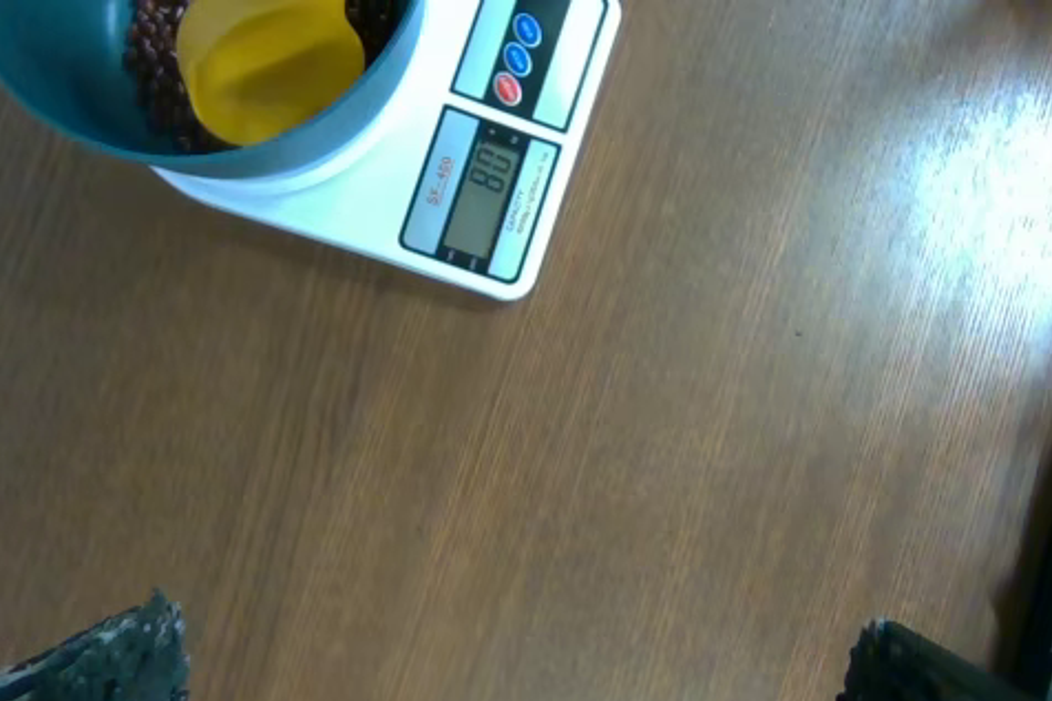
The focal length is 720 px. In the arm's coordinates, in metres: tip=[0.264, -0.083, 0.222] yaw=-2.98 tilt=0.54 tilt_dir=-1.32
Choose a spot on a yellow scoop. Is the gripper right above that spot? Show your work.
Yellow scoop: pixel (268, 51)
Going straight down, the gripper lands at: (551, 514)
Gap right in the image: about -0.110 m
Gap up in the image: about 0.181 m
Image right, in the arm's axes = (cos(yaw), sin(yaw)) = (cos(-2.98), sin(-2.98)) = (-0.987, -0.161)
Image up, in the arm's axes = (-sin(yaw), cos(yaw)) = (0.161, -0.987)
Move = gap right * image right + gap up * image up = -0.110 * (-0.987, -0.161) + 0.181 * (0.161, -0.987) = (0.138, -0.161) m
New position = tip + move = (0.264, -0.083) + (0.138, -0.161) = (0.402, -0.244) m
Length of the move = sqrt(0.138^2 + (-0.161)^2) = 0.212 m
Lined up (within 0.02 m)? 0.212 >= 0.02, so no
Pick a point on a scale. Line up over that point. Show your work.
Scale: pixel (429, 191)
Going straight down, the gripper lands at: (551, 514)
Gap right in the image: about -0.056 m
Gap up in the image: about 0.144 m
Image right, in the arm's axes = (cos(yaw), sin(yaw)) = (cos(-2.98), sin(-2.98)) = (-0.987, -0.161)
Image up, in the arm's axes = (-sin(yaw), cos(yaw)) = (0.161, -0.987)
Move = gap right * image right + gap up * image up = -0.056 * (-0.987, -0.161) + 0.144 * (0.161, -0.987) = (0.078, -0.133) m
New position = tip + move = (0.264, -0.083) + (0.078, -0.133) = (0.342, -0.216) m
Length of the move = sqrt(0.078^2 + (-0.133)^2) = 0.154 m
Lined up already (within 0.02 m)? 0.154 >= 0.02, so no
